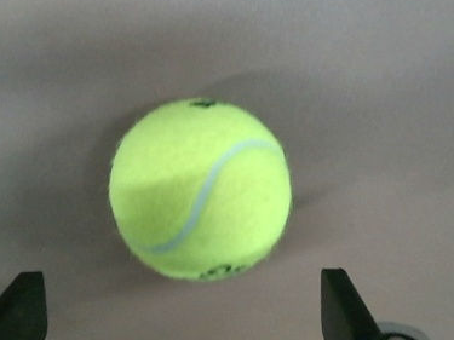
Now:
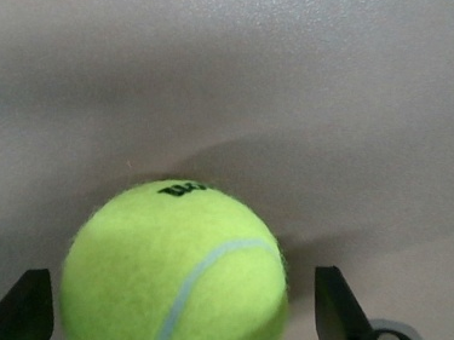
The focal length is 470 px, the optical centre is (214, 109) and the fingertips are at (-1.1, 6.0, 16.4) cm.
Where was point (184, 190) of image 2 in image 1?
[209, 103]
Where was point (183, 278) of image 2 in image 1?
[212, 164]
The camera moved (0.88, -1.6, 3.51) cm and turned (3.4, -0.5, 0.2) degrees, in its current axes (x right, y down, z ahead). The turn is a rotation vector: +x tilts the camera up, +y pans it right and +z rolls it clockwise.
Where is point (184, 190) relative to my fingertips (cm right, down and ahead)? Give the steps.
Same point in image 1: (209, 103)
Lens distortion: small
Corrected for the turn = (209, 103) rotated by (-3.4, 0.5, -0.2) degrees = (213, 131)
Parallax in y = 131 - 190 = -59 px
Pixels from centre = 131 - 109 = 22 px
Depth = (focal length · move down - pixels from centre · move ahead) / parallax = (470 · (-1.6) - 22 · 3.51) / (-59) = (-752 - 77.22) / (-59) = -829.22 / (-59) = 14.1 cm
Right of the camera = (x - centre x) · depth / focal length = (184 - 214) · 14.1 / 470 = -0.9 cm
Down from the camera = (y - centre y) · depth / focal length = (190 - 109) · 14.1 / 470 = 2.4 cm
Offset = (right, down, depth) - fingertips = (-0.9, 2.4, 14.1) - (-1.1, 6.0, 16.4) = (0.2, -3.6, -2.3) cm
Between the fingers? no
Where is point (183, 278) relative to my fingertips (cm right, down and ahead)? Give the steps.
Same point in image 1: (212, 164)
Lens distortion: small
Corrected for the turn = (212, 164) rotated by (-3.4, 0.5, -0.2) degrees = (216, 193)
Parallax in y = 193 - 278 = -85 px
Pixels from centre = 193 - 109 = 84 px
Depth = (focal length · move down - pixels from centre · move ahead) / parallax = (470 · (-1.6) - 84 · 3.51) / (-85) = (-752 - 294.84) / (-85) = -1046.84 / (-85) = 12.3 cm
Right of the camera = (x - centre x) · depth / focal length = (183 - 214) · 12.3 / 470 = -0.8 cm
Down from the camera = (y - centre y) · depth / focal length = (278 - 109) · 12.3 / 470 = 4.4 cm
Offset = (right, down, depth) - fingertips = (-0.8, 4.4, 12.3) - (-1.1, 6.0, 16.4) = (0.3, -1.6, -4.1) cm
Between the fingers? no
